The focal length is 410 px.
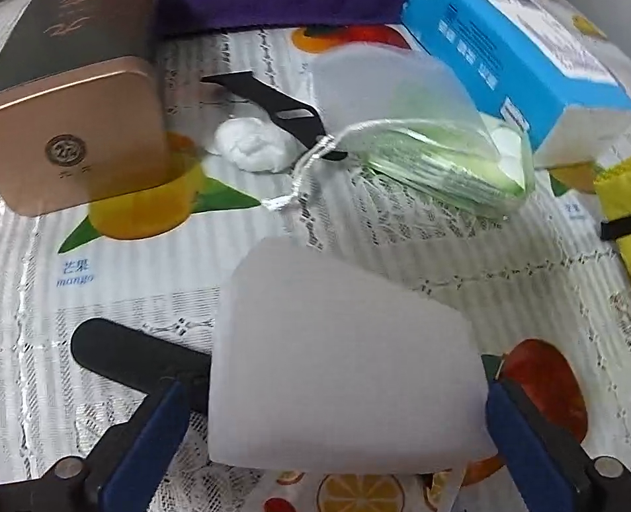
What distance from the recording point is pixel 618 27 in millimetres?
466

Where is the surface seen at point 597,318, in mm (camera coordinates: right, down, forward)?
(138, 29, 163)

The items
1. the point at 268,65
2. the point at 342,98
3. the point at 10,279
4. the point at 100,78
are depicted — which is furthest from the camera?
the point at 268,65

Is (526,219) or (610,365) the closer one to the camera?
(610,365)

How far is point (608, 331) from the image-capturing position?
0.524ft

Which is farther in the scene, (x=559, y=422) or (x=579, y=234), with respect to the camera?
(x=579, y=234)

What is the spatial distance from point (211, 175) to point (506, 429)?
0.500ft

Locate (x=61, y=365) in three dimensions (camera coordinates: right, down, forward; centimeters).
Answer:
(-9.5, 3.9, 12.5)

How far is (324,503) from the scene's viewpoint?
11.4 cm

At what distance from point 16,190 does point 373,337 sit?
0.155 metres

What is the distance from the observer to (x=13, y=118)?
0.363 feet

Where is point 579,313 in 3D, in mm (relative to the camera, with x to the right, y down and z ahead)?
(125, 27, 163)

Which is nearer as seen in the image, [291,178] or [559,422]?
[559,422]

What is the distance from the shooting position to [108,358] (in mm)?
126

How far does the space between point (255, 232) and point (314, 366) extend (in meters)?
0.080

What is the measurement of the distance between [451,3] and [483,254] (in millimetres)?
162

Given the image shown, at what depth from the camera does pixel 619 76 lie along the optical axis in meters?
0.319

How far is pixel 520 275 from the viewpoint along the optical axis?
0.554ft

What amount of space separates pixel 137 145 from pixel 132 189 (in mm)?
26

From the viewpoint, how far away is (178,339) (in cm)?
13.7

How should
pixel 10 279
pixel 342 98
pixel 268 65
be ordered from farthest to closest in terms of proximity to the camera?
1. pixel 268 65
2. pixel 342 98
3. pixel 10 279

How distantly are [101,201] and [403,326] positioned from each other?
13.9 cm

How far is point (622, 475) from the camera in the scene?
0.182ft
